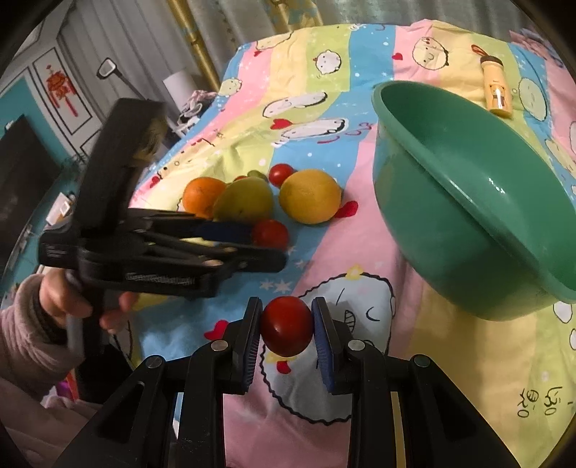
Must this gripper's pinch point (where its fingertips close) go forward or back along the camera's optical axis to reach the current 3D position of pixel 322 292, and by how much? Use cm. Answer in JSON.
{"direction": "forward", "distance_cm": 3.0}

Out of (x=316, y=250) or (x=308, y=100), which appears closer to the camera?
(x=316, y=250)

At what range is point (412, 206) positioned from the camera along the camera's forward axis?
0.09 m

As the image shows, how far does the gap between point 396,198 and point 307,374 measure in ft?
0.36

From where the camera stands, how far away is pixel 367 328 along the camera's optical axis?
112 mm

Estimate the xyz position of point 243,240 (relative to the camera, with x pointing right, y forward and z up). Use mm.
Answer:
(-40, 208, 5)

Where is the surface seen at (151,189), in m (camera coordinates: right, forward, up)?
(-0.274, 0.383, 0.117)

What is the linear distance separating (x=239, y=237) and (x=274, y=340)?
4.82 inches

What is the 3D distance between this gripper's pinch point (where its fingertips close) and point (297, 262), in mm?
69

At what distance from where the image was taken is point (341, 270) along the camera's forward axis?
6.32 inches

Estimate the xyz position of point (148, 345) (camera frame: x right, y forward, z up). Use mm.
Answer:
(-124, 158, -89)

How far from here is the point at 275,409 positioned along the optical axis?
98 mm

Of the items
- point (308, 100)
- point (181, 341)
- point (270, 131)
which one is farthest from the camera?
point (308, 100)

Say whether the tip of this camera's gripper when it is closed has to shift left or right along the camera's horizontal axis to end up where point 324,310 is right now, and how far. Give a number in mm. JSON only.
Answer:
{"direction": "right", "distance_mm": 18}

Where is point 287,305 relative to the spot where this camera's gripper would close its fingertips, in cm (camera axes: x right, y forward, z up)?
(0.0, -1.8, 0.6)

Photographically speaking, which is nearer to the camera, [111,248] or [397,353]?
[111,248]

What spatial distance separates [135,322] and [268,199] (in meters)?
0.19

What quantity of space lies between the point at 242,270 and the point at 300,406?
0.09 m

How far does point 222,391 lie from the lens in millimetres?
64

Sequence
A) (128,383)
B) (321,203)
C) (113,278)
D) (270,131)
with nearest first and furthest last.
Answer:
(128,383) → (113,278) → (321,203) → (270,131)

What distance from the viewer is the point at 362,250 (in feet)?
0.52

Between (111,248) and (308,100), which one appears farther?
(308,100)

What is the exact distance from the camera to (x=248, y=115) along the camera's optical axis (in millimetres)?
487

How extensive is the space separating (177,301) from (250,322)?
141 millimetres

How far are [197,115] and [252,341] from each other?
0.89m

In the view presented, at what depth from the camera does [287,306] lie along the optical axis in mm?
110

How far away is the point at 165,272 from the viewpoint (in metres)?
0.10
